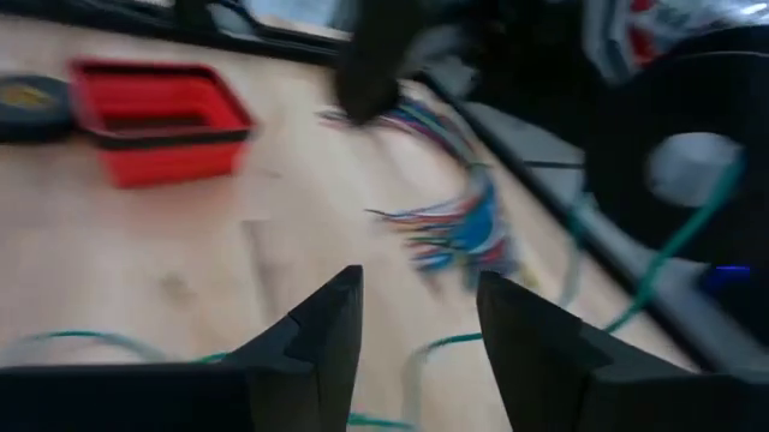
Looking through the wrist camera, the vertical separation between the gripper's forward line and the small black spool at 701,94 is 5.0 cm up.
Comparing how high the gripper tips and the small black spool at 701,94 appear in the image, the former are lower.
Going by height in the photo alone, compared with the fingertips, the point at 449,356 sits lower.
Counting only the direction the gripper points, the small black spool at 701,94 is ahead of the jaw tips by 2.0 cm.
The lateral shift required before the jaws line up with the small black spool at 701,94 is 7.9 cm to the right.
